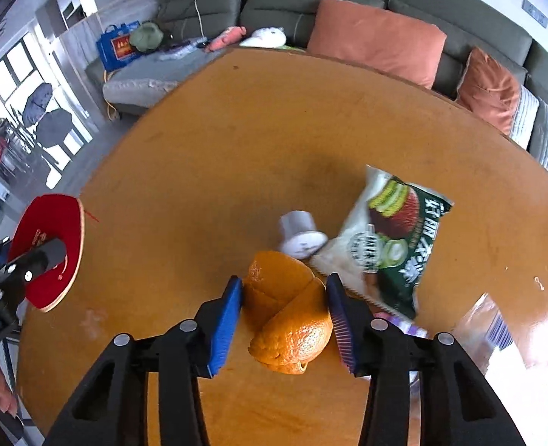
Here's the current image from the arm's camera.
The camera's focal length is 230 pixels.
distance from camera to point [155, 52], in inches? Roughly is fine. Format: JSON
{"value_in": 41}
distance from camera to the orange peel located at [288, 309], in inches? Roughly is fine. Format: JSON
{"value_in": 4}
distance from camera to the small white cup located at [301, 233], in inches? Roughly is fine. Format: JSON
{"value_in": 6}
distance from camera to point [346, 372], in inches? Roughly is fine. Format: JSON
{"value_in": 5}
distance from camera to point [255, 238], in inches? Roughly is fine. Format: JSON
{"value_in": 7}
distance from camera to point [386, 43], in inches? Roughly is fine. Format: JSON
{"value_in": 24}
